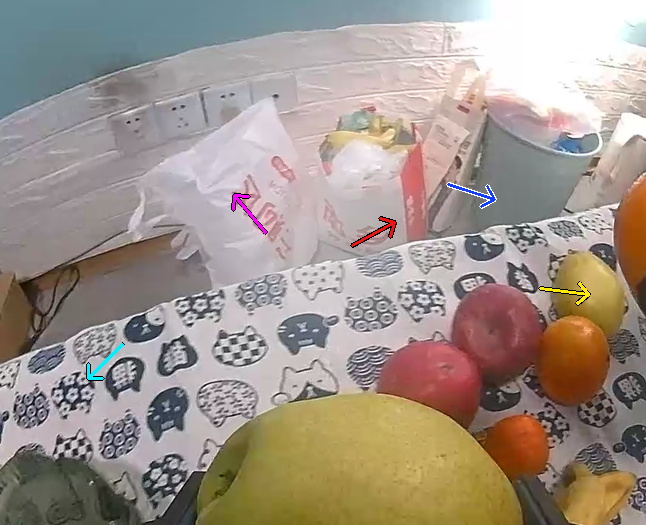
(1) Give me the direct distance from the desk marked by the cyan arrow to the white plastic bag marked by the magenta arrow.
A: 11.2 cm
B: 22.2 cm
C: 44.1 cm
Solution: C
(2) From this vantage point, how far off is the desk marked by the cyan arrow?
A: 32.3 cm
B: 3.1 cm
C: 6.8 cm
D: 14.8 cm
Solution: A
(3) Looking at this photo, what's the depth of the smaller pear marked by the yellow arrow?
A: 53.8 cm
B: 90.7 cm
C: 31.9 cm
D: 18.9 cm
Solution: C
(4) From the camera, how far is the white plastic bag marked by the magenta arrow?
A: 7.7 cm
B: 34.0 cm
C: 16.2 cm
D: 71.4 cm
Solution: D
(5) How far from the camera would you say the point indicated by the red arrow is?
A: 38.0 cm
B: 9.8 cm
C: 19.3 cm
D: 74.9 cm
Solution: D
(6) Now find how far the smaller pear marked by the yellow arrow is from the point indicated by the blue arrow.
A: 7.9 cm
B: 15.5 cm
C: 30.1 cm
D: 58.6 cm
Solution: D
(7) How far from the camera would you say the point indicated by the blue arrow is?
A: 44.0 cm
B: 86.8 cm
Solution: B
